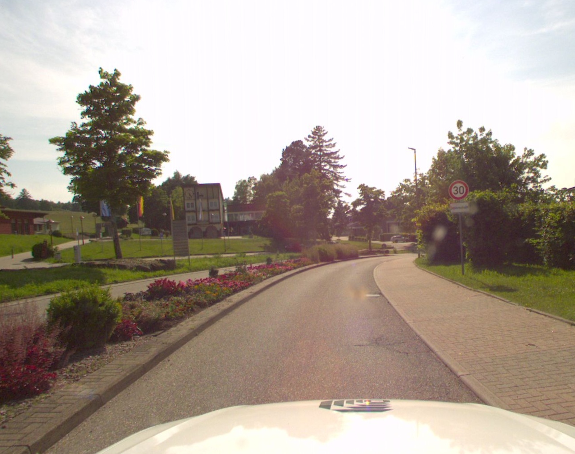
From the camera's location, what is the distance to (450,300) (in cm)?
922

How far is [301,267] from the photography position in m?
23.7

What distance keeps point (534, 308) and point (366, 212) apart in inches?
2046

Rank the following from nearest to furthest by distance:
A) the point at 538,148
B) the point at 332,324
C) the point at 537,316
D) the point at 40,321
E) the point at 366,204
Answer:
1. the point at 40,321
2. the point at 537,316
3. the point at 332,324
4. the point at 538,148
5. the point at 366,204

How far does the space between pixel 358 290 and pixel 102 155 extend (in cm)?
1612

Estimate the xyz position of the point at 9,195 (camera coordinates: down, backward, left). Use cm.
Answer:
(-292, -4610, 2619)

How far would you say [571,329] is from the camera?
5.55 m

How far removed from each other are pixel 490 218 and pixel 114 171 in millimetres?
17132

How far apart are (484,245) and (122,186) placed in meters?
16.8

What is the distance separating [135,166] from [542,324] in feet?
78.6

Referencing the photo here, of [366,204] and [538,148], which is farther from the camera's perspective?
[366,204]

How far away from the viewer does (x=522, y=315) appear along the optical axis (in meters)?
6.82

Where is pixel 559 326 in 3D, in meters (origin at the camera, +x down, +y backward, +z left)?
(1.42, -5.72, -3.92)

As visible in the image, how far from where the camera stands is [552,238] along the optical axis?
13923 millimetres

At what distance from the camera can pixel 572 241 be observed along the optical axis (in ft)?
42.0

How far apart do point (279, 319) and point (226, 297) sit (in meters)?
2.77

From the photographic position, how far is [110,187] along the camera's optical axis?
24.1m

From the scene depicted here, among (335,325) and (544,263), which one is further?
(544,263)

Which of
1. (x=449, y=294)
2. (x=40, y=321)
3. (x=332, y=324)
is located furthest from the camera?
(x=449, y=294)

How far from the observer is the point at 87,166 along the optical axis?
23.9 meters

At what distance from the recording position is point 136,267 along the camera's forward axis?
2187 centimetres

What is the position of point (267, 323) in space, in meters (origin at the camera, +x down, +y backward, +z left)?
(1.80, -8.32, 0.32)

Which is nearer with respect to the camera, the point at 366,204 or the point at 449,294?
the point at 449,294
